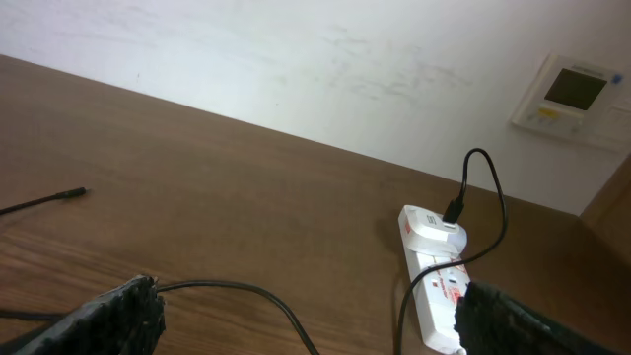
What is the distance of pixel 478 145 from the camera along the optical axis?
603 millimetres

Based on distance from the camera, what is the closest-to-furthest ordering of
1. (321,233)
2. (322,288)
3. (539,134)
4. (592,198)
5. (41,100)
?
(322,288)
(321,233)
(41,100)
(539,134)
(592,198)

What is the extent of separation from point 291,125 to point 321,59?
134 millimetres

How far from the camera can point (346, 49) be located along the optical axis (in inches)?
21.37

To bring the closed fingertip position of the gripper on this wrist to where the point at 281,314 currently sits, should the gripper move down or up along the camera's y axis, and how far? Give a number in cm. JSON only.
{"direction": "down", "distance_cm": 8.6}

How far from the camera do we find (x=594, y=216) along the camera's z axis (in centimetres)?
62.0

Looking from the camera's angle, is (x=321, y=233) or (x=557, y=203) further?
(x=557, y=203)

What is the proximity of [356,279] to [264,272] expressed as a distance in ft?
0.32

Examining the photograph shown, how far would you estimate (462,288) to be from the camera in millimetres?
332

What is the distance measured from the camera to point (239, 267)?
313 mm

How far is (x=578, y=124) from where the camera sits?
559mm

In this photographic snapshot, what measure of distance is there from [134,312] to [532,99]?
0.65 metres

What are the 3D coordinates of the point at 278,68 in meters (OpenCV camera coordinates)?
(-0.060, -0.191, 0.567)

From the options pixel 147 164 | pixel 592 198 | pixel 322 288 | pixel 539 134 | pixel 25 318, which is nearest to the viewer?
pixel 25 318

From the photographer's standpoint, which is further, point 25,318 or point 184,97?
point 184,97

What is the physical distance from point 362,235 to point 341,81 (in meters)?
0.29

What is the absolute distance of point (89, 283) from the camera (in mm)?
258

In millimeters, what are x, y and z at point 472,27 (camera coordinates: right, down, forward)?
(257, -240, 510)

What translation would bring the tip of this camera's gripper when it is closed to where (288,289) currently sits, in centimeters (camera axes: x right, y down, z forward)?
(-2.3, 7.3, 21.1)

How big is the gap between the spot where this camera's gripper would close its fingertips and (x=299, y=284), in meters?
0.23

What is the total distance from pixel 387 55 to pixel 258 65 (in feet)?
0.74

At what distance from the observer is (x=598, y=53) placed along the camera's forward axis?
513 mm

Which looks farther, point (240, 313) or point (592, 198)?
point (592, 198)

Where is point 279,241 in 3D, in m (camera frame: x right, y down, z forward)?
(-0.037, 0.072, 0.360)

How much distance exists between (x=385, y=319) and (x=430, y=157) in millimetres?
395

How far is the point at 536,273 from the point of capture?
43.6 centimetres

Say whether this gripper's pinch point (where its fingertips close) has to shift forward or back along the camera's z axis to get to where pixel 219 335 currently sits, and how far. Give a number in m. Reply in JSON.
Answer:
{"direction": "forward", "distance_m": 0.155}
